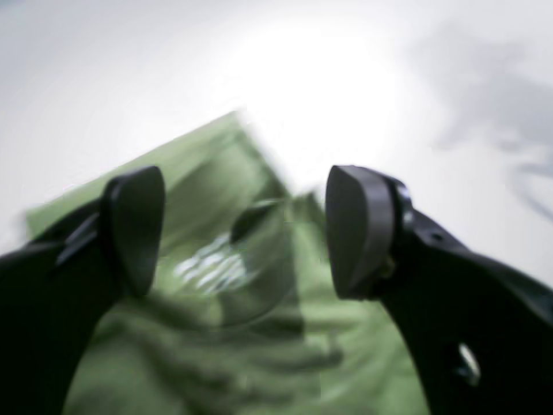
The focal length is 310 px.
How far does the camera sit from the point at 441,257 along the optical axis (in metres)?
0.071

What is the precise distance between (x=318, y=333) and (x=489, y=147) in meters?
0.216

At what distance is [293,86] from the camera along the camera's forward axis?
247 millimetres

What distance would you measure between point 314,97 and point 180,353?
0.202 metres

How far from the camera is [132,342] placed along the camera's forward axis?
162mm

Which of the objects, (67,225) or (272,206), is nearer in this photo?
(67,225)

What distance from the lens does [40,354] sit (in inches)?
2.32

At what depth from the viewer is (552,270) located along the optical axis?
9.75 inches

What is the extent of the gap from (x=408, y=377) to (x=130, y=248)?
170mm

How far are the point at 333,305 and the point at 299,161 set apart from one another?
10.2 cm

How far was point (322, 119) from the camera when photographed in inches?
9.61

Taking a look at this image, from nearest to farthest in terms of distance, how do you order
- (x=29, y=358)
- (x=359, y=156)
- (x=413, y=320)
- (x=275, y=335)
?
(x=29, y=358) < (x=413, y=320) < (x=275, y=335) < (x=359, y=156)

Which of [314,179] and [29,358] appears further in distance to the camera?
[314,179]

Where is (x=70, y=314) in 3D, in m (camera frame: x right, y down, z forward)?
(-0.047, 0.024, 0.067)

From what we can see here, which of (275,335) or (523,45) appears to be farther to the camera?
(523,45)

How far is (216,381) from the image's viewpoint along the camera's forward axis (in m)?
0.162

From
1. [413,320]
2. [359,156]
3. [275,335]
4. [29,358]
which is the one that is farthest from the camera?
[359,156]

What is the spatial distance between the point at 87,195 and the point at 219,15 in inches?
6.91

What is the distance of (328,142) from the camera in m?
0.240

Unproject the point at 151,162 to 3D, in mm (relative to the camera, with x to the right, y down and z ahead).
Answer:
(-84, -30, 205)

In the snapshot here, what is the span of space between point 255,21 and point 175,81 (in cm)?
8.7

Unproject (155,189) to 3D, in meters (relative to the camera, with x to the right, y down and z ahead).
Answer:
(-0.040, -0.006, 0.101)

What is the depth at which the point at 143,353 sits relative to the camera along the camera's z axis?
16.1cm
